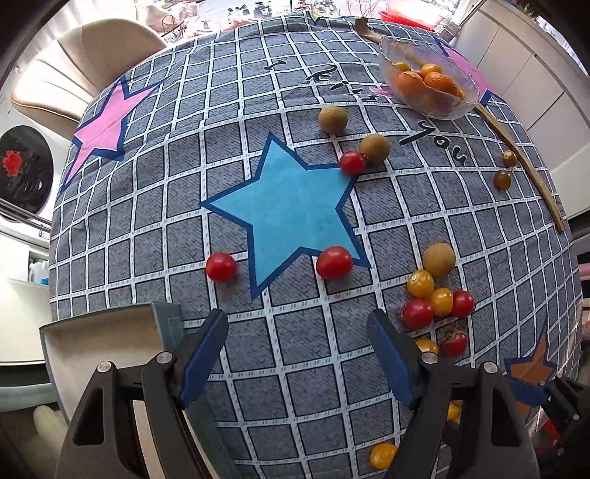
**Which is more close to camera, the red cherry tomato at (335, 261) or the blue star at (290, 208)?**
the red cherry tomato

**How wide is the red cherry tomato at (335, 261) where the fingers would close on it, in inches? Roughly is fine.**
1 inch

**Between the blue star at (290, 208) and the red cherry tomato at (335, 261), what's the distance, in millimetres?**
55 millimetres

